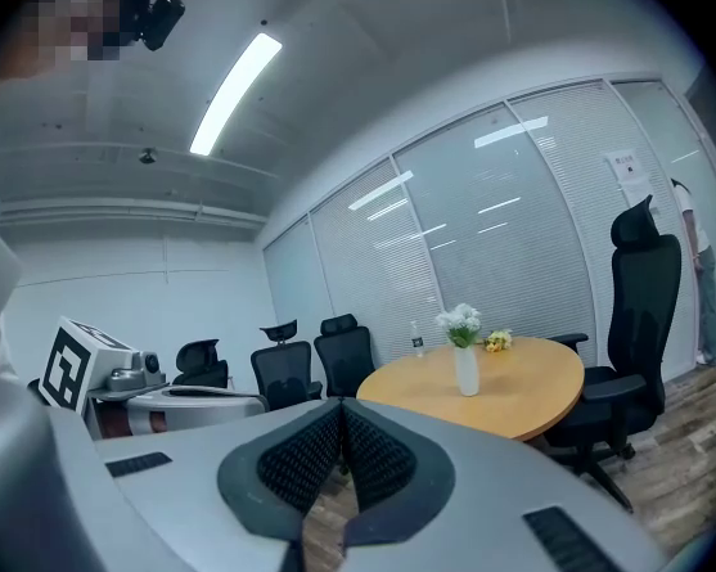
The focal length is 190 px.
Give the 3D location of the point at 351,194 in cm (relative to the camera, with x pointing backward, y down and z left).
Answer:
(-186.5, -91.4, 5.4)

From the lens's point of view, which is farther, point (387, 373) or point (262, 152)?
point (262, 152)

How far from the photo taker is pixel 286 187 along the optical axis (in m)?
2.403

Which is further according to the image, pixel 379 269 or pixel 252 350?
pixel 252 350

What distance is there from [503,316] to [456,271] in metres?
0.461

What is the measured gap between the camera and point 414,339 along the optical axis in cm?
119.2

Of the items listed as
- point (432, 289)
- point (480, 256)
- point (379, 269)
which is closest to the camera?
point (480, 256)

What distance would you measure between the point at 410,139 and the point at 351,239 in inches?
41.79

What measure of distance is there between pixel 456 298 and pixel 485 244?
43.9cm

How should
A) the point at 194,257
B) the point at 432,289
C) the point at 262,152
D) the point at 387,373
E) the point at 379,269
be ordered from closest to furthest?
the point at 387,373, the point at 432,289, the point at 379,269, the point at 194,257, the point at 262,152

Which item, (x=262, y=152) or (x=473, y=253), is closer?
(x=473, y=253)

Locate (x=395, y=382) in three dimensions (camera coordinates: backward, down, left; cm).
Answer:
(-86.5, 46.0, -18.6)

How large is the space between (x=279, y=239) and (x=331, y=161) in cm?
120.3

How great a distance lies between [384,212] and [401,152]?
1.904 ft

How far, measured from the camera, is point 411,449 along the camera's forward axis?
58 millimetres

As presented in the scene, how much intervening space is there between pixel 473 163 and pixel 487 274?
842 mm

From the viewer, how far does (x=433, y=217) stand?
57.50 inches

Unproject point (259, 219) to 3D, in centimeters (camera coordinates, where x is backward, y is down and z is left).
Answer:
(-256.5, -99.9, 142.2)

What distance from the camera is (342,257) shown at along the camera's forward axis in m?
1.940

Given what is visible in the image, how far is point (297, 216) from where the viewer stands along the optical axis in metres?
2.262

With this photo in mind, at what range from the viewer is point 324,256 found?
6.804 ft

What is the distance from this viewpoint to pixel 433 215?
145.7 cm

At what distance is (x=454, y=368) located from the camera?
33.21 inches
